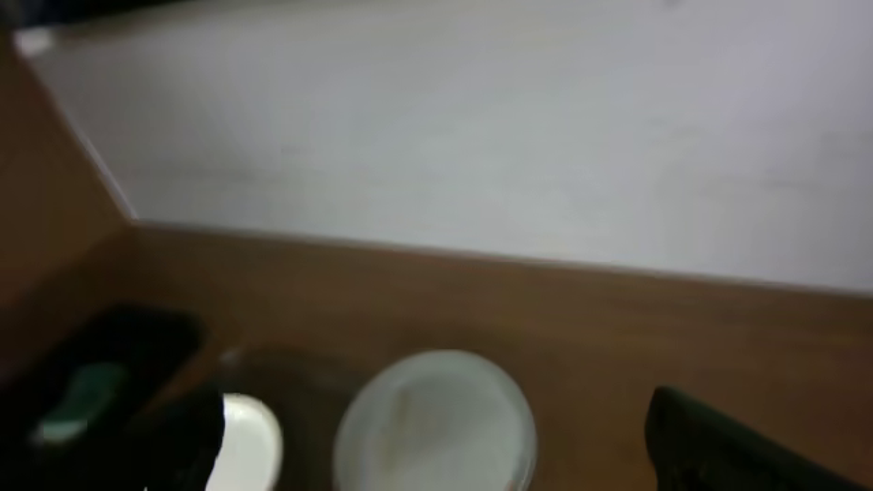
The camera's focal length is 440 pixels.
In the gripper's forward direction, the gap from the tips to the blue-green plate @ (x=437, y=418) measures 26.1 cm.
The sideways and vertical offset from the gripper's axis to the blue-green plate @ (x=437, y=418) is 0.3 cm right and 27.4 cm down.
